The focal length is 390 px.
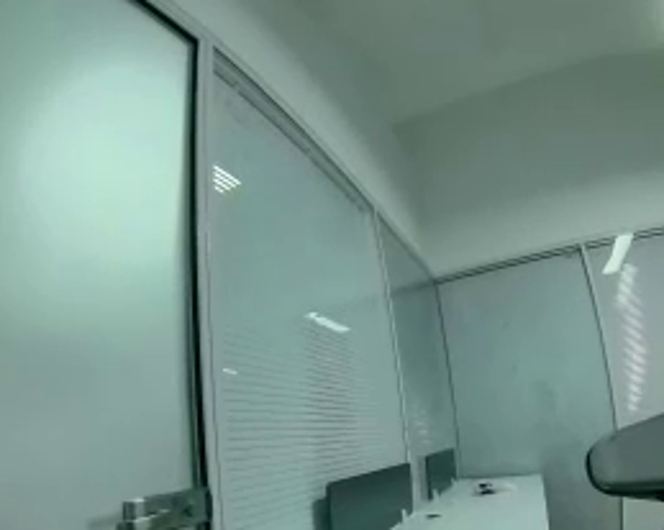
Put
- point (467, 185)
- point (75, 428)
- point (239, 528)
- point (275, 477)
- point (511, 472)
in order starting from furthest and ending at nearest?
point (467, 185)
point (511, 472)
point (275, 477)
point (239, 528)
point (75, 428)

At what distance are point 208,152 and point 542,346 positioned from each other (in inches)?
99.68

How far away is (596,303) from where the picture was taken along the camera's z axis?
2.517m

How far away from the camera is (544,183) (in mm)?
2980

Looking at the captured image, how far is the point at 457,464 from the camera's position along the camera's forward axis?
256.6cm

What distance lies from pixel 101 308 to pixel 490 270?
288.5 centimetres

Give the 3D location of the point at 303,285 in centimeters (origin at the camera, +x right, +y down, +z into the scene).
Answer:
(-8.8, 6.3, 125.4)

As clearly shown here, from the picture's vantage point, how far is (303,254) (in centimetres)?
133.4

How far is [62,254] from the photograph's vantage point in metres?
0.577

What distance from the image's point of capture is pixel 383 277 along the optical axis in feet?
6.663

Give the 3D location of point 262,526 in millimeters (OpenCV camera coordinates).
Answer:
(-145, 574, 713)

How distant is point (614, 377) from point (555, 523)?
1057 millimetres

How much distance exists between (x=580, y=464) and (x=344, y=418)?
2.054 m

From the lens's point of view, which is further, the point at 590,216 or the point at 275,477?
the point at 590,216

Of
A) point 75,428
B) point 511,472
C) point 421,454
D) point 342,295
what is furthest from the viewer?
point 511,472

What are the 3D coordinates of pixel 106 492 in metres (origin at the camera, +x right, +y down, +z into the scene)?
(-0.353, 0.334, 0.460)

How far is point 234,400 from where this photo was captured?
0.791 metres

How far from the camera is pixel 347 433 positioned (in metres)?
1.196

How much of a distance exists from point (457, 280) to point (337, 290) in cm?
191.0

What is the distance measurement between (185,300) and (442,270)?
8.718 ft

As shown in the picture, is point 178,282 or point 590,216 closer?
point 178,282

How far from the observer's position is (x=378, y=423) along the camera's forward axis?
143.6 centimetres

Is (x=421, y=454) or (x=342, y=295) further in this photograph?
(x=421, y=454)
